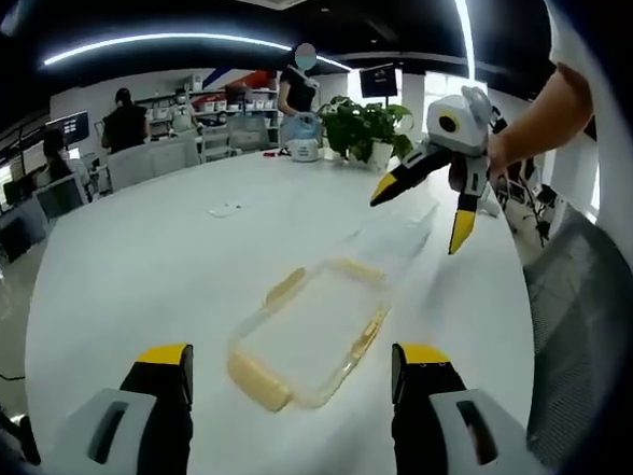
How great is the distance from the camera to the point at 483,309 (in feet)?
0.756

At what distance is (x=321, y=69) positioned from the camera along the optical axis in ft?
16.681

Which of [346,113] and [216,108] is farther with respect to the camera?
[216,108]

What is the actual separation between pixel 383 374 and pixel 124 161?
1.080 metres

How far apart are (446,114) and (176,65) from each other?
238.82 inches

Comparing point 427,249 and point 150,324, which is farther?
point 427,249

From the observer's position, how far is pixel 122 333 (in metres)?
0.169

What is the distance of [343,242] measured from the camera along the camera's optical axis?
36.2 cm

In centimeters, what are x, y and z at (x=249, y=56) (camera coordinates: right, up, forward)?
(-151.4, 435.8, 400.9)

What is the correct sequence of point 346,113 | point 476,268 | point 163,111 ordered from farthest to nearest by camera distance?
1. point 163,111
2. point 346,113
3. point 476,268

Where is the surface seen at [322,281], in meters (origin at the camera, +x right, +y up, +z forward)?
(0.007, -0.054, 0.279)

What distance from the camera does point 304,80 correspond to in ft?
4.929

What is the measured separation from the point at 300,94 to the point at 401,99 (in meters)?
4.848

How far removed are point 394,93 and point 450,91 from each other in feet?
13.477

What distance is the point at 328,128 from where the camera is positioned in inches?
29.58

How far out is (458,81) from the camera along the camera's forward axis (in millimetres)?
3810

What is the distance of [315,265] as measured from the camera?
0.307 metres

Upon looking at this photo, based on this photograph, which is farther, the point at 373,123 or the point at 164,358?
the point at 373,123

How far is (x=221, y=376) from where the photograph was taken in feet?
0.520

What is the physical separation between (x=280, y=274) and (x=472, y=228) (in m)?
0.236

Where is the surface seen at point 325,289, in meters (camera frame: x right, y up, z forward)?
(0.011, -0.061, 0.266)

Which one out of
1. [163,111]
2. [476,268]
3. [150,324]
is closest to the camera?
[150,324]

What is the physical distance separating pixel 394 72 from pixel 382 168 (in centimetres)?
172.6
